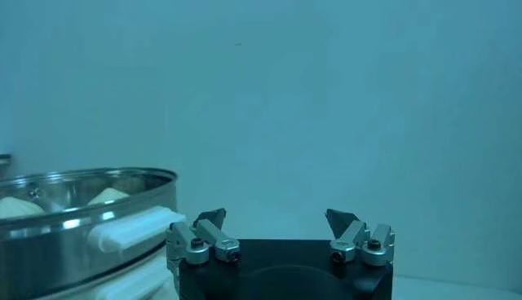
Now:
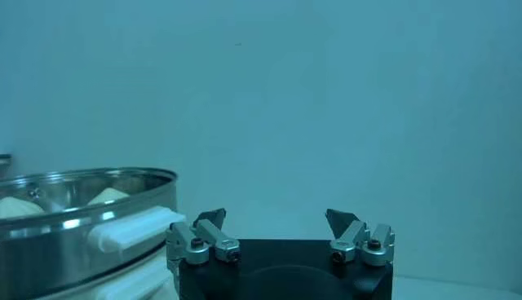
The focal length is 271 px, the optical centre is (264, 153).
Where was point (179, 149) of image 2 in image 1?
[203, 106]
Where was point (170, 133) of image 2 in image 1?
[193, 85]
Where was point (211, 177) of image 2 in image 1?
[239, 141]
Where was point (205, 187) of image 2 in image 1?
[232, 152]
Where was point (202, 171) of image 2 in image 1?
[229, 134]
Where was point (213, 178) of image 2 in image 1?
[241, 142]
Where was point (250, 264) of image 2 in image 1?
on the gripper
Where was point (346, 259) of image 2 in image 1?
on the gripper
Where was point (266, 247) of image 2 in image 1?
on the gripper
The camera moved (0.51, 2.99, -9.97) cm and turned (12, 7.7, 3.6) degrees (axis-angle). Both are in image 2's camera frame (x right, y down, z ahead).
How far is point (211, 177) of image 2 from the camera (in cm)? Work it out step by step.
In image 1: (239, 141)
Lens distortion: small
With the camera's turn undone = (239, 141) rotated by (-12, -7.7, -3.6) degrees = (202, 201)
Disparity in y = 201 - 177 = 24 px
Pixels from centre = 201 - 153 = 48 px
Depth = (focal length * move down - pixels from centre * move ahead) / disparity = (271 * 2.99 - 48 * (-9.97)) / 24 = (810.29 - (-478.56)) / 24 = 1288.85 / 24 = 53.7 cm
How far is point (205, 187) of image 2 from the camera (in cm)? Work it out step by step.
In image 1: (232, 152)
Lens distortion: small
With the camera's turn undone = (232, 152) rotated by (-12, -7.7, -3.6) degrees = (195, 214)
Disparity in y = 214 - 187 = 27 px
Pixels from centre = 214 - 153 = 61 px
Depth = (focal length * move down - pixels from centre * move ahead) / disparity = (271 * 2.99 - 61 * (-9.97)) / 27 = (810.29 - (-608.17)) / 27 = 1418.46 / 27 = 52.5 cm
